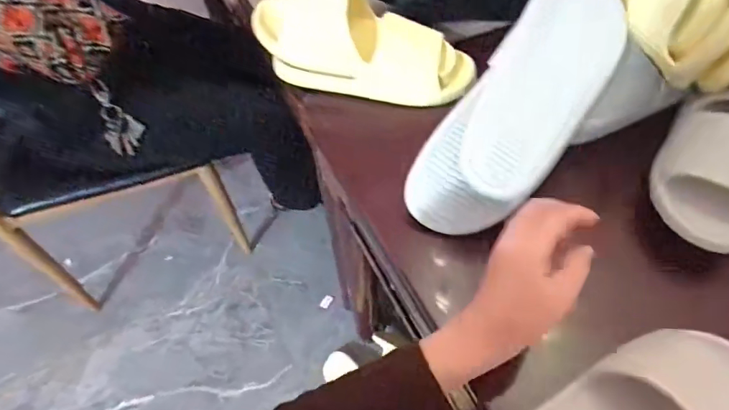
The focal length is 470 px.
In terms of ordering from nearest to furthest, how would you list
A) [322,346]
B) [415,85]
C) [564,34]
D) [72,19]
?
[564,34]
[415,85]
[72,19]
[322,346]

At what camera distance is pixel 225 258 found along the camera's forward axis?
54.81 inches

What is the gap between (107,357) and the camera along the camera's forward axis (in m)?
1.243

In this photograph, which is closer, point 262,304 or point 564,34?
point 564,34

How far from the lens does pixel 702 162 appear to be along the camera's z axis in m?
0.430

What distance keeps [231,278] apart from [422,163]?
0.995 metres

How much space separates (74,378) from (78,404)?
0.067 metres

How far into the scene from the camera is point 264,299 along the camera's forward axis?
1.281 meters

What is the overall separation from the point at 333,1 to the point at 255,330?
0.899 meters

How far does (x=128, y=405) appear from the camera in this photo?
1.207m

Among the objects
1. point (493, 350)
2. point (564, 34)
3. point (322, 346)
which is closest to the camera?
point (493, 350)

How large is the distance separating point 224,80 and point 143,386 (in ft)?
2.629

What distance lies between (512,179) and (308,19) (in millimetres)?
311

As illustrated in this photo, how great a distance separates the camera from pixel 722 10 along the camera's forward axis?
0.385 metres

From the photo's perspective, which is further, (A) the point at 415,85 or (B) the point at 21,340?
(B) the point at 21,340

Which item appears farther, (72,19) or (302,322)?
(302,322)

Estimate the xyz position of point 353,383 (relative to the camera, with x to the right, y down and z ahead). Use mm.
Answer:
(-8, 134, 350)

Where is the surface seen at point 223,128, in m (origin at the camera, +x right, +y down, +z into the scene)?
(-0.365, -0.201, 1.315)

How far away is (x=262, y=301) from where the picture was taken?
50.39 inches

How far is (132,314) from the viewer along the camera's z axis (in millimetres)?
1359

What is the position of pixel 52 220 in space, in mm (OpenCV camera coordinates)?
(-834, 46, 1388)

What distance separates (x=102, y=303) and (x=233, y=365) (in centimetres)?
40.5

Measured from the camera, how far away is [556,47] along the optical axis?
45.9cm
